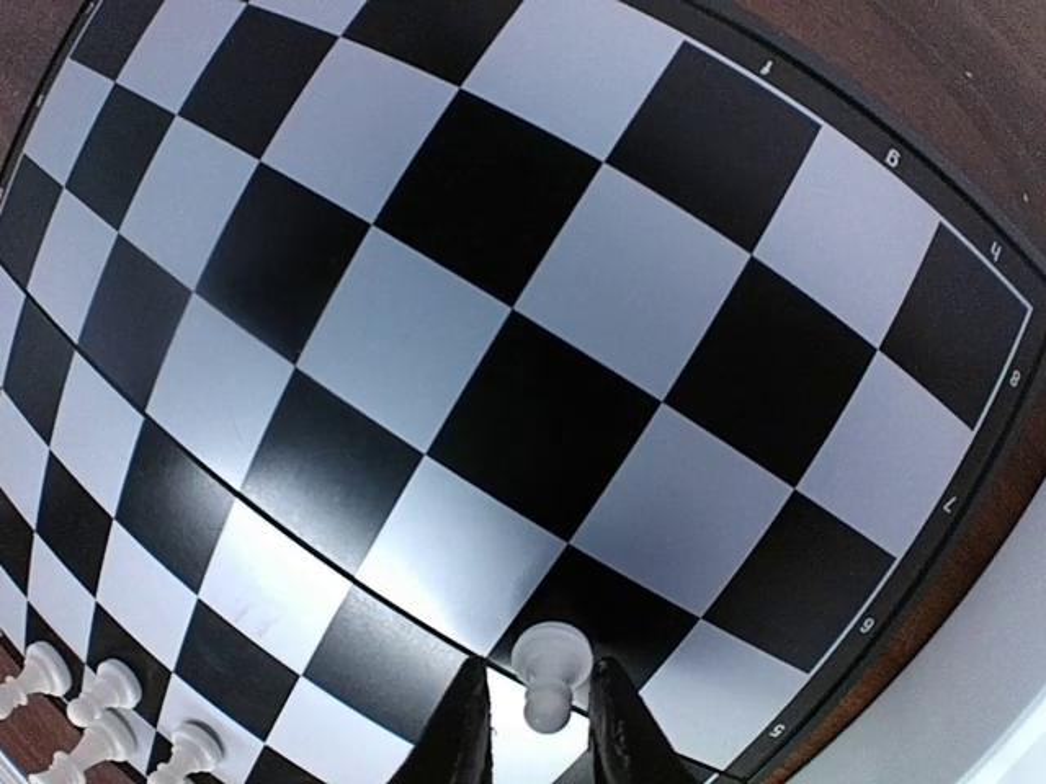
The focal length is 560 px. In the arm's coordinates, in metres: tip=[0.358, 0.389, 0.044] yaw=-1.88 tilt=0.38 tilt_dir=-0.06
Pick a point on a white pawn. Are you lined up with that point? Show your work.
White pawn: pixel (553, 662)
Where the gripper would land: (540, 684)
Error right in the picture: about 0.002 m
Error up in the picture: about 0.003 m
Picture right, in the arm's axes = (cos(yaw), sin(yaw)) = (cos(-1.88), sin(-1.88)) = (-0.304, -0.953)
Picture up, in the arm's axes = (-sin(yaw), cos(yaw)) = (0.953, -0.304)
Move = error right * picture right + error up * picture up = 0.002 * (-0.304, -0.953) + 0.003 * (0.953, -0.304) = (0.002, -0.003) m
New position = tip + move = (0.358, 0.389) + (0.002, -0.003) = (0.360, 0.386) m
Length of the move = sqrt(0.002^2 + (-0.003)^2) = 0.004 m
Lined up (within 0.02 m)? 0.004 < 0.02, so yes
